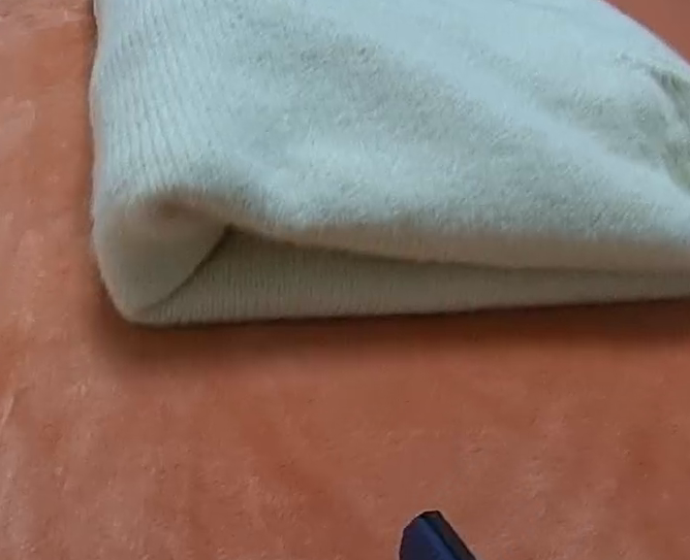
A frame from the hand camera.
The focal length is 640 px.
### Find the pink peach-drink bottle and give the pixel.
not in the image

### Quick one: depth of the spot at pixel <322, 417>?
15.9 centimetres

### Give the pixel coordinates of the cream garment.
<401, 124>

### For this image, determine the depth of the spot at pixel <457, 2>.
22.9 centimetres

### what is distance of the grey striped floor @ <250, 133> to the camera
no grey striped floor in this image

